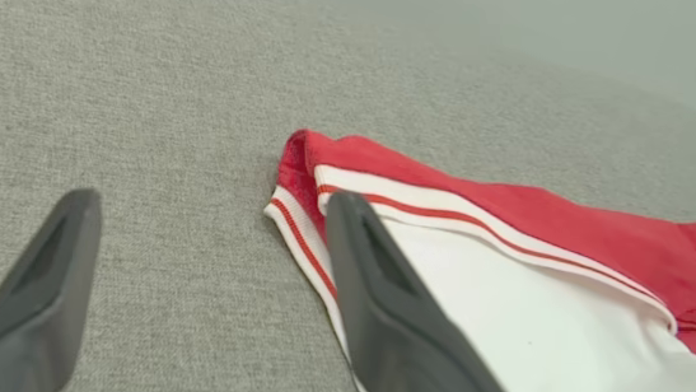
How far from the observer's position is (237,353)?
18.7 cm

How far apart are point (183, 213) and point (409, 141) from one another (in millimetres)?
142

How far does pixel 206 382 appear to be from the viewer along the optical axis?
175 mm

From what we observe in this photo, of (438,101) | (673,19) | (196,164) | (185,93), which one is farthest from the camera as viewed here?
(673,19)

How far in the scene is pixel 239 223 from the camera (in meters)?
0.223

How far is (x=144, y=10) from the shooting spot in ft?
0.962

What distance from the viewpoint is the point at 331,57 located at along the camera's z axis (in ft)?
1.154

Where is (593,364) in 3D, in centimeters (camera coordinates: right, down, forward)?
(8.9, 6.2, 25.5)

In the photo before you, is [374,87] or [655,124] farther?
[655,124]

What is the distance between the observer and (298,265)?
8.81 inches

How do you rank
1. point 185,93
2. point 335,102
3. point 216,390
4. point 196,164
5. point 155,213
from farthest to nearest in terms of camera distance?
point 335,102 > point 185,93 > point 196,164 > point 155,213 > point 216,390

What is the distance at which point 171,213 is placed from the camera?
8.22 inches

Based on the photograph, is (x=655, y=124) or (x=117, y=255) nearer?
(x=117, y=255)

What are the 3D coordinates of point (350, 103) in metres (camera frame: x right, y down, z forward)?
(0.002, -0.047, 0.319)

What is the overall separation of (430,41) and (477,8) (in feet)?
1.524

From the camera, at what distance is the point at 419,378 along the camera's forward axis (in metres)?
0.078

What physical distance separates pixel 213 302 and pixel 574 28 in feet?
2.971

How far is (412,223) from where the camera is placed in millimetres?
254

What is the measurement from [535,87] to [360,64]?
16.9 cm

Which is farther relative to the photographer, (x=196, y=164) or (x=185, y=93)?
(x=185, y=93)

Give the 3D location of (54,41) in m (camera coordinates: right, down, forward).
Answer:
(-0.121, -0.066, 0.239)

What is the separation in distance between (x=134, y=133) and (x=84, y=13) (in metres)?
0.083

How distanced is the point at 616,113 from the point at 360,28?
226 mm
